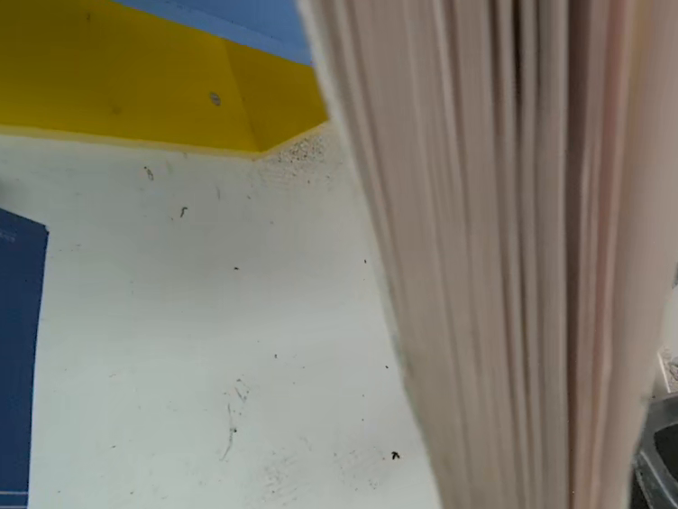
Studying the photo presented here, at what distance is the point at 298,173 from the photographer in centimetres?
58.9

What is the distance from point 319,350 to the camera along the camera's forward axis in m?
0.533

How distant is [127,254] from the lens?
0.430 m

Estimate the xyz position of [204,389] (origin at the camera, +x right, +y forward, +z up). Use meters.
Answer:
(-0.082, 0.436, -0.085)

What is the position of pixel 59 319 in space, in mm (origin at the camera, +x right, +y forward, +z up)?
(-140, 383, -36)

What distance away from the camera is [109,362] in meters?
0.395

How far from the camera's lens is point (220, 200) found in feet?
1.656

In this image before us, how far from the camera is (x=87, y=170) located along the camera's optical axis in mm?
430

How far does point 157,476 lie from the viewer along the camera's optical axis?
391mm

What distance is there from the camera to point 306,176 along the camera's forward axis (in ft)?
1.958

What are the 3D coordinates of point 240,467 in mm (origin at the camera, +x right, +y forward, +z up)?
(-63, 435, -136)

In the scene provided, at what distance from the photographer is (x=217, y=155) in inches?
20.40
